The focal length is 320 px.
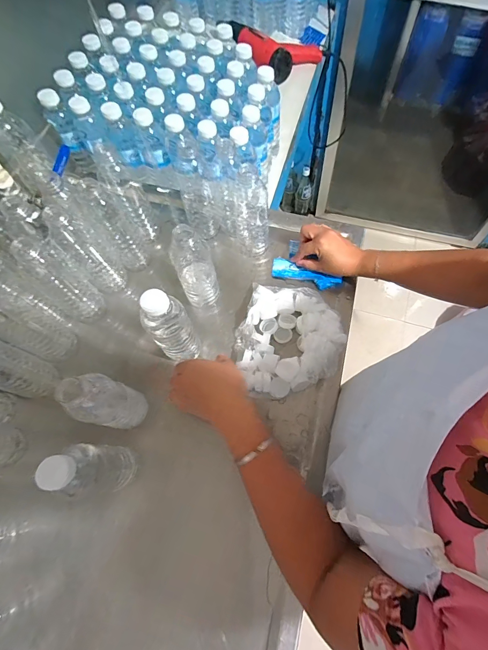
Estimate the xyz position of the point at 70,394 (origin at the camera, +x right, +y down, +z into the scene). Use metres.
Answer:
(-0.179, 0.078, 0.369)

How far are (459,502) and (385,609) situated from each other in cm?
10.2

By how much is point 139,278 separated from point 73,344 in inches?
6.42

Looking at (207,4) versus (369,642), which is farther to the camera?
(207,4)

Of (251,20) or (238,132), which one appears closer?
(238,132)

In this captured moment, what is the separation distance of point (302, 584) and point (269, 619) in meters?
0.16

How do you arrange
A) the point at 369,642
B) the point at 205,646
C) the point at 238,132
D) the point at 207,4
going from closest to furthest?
the point at 369,642 < the point at 205,646 < the point at 238,132 < the point at 207,4

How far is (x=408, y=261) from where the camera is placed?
461mm

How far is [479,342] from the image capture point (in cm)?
23.4

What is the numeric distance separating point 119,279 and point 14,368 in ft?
0.68

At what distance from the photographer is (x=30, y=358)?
0.52 metres

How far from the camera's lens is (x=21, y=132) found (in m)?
0.54

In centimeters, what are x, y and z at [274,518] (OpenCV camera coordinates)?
(3.7, 20.3, 31.7)

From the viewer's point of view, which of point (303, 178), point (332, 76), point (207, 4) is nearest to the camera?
point (207, 4)

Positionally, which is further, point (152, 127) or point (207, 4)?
point (207, 4)

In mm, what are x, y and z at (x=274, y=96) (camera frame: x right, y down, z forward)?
(75, -460, 662)

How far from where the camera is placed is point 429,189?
71.62 inches

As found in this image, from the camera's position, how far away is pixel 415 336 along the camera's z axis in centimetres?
142.5

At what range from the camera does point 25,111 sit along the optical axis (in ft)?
2.07

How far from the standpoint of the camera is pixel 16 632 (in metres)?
0.44

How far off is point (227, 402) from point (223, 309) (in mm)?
233

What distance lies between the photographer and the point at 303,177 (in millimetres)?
1542

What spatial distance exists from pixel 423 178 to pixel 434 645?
7.369 feet
